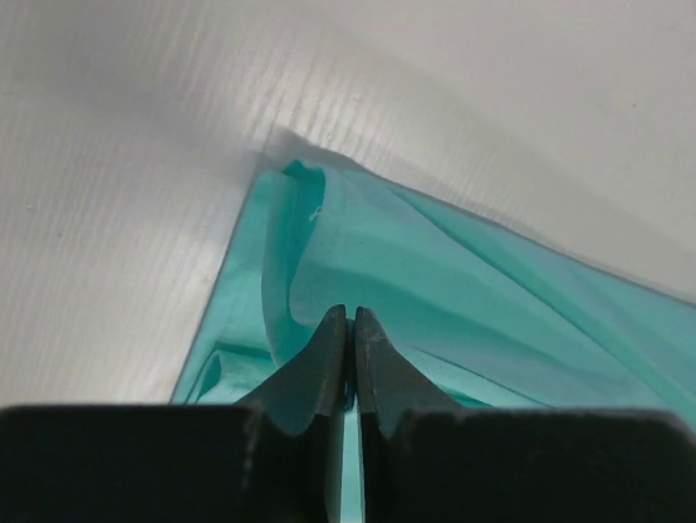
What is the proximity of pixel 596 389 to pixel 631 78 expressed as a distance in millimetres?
205

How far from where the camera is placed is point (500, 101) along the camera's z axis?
221 mm

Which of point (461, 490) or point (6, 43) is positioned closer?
point (461, 490)

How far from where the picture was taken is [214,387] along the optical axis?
0.233 m

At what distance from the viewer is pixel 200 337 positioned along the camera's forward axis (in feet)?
0.742

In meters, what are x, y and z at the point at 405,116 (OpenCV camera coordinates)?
(0.024, -0.062, 0.210)

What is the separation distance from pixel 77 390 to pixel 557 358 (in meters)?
0.269

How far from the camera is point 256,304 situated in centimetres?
22.4

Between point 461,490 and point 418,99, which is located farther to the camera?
point 418,99

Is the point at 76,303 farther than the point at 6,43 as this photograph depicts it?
Yes

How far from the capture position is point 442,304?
25.5 cm

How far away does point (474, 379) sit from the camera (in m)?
0.289

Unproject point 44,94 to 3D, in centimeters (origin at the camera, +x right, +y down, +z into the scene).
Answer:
(-10.3, -5.7, 16.8)

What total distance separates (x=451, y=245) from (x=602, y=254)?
0.359ft

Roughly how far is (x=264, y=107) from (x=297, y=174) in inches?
1.16

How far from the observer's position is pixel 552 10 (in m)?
0.209

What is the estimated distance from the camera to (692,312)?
1.107 ft

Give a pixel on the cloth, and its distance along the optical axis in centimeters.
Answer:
(454,291), 25.3 centimeters
